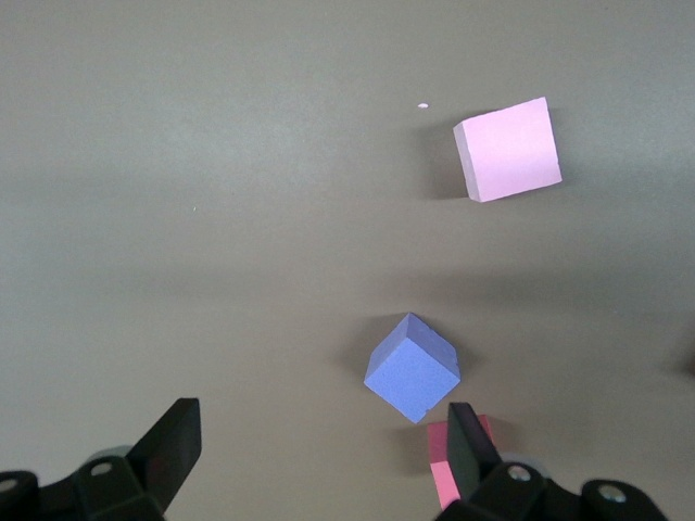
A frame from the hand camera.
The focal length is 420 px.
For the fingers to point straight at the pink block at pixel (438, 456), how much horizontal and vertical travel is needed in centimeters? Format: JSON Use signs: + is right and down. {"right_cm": 9.0, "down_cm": 13.2}
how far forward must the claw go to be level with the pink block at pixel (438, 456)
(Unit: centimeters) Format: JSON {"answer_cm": 20.9}
